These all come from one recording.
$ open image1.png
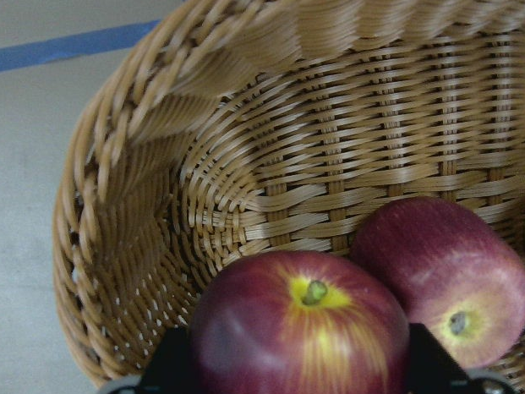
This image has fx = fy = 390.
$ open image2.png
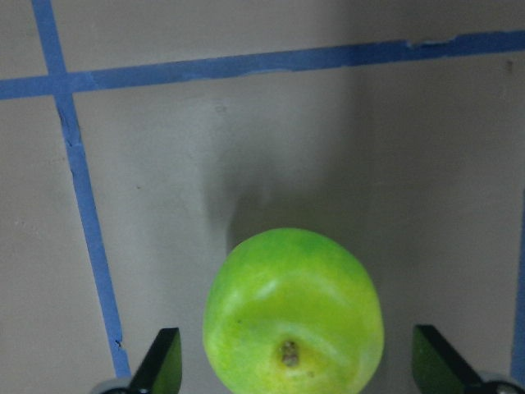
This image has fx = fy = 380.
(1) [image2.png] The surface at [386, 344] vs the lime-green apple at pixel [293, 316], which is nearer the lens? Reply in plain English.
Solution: Going with the lime-green apple at pixel [293, 316].
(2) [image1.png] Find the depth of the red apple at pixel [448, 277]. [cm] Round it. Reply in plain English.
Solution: Roughly 16 cm from the viewpoint.
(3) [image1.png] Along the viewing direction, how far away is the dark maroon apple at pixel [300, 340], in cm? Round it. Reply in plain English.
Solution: Looks like 12 cm.
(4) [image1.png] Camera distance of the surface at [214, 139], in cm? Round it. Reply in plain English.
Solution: The depth is 20 cm.
